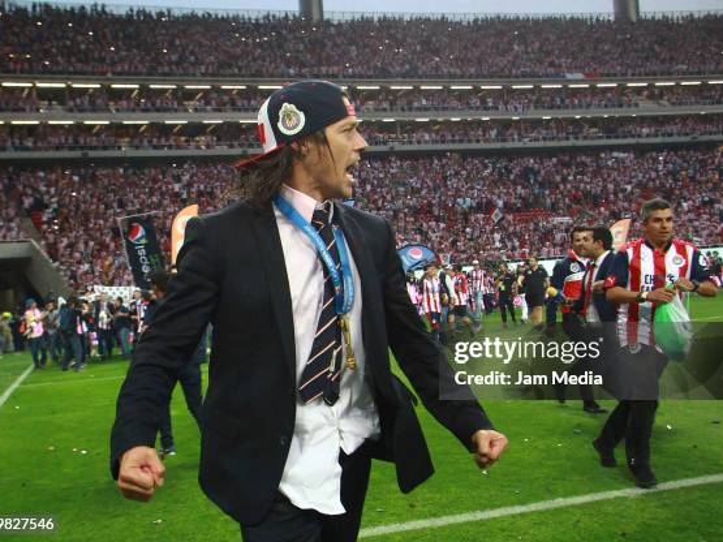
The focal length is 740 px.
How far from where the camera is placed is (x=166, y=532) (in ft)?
17.4

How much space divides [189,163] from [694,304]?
102 feet

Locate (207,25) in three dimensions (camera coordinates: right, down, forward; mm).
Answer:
(-10995, -17566, 53026)

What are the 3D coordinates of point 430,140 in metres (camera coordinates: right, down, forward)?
(4.69, -8.89, 50.21)

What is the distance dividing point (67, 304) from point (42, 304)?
1802 centimetres

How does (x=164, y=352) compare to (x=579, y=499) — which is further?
(x=579, y=499)

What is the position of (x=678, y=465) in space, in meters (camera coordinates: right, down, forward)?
(2.71, 1.67, 6.32)

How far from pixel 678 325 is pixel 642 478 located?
3.98ft

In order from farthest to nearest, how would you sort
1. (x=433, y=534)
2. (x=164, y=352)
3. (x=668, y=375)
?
(x=668, y=375), (x=433, y=534), (x=164, y=352)

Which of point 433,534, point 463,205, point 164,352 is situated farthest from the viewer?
point 463,205

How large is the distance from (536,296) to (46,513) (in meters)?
11.8

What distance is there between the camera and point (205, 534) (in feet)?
17.0

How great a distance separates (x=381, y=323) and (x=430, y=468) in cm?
50

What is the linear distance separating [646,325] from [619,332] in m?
0.23

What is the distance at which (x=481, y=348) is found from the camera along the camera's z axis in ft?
11.6

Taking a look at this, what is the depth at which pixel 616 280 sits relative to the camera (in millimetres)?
5988

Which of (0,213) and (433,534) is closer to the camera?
(433,534)

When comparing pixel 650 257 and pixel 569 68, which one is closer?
pixel 650 257

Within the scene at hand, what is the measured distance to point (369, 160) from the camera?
161 feet

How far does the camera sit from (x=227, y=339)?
7.10 feet

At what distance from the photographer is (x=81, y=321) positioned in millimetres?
18634

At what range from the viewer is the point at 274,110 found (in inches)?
90.3

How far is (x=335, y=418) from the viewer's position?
2219mm
